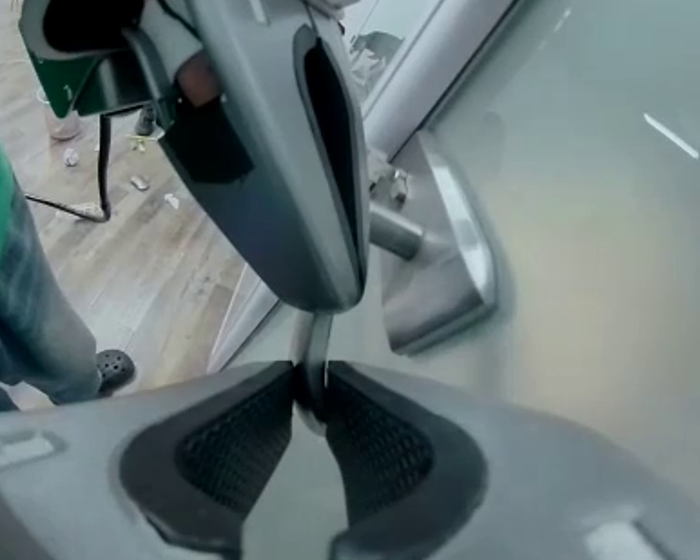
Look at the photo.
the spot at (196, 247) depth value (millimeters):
1127
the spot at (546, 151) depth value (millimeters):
113
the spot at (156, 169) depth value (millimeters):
1171
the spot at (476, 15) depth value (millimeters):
134
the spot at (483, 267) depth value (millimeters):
123
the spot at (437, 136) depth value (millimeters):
195
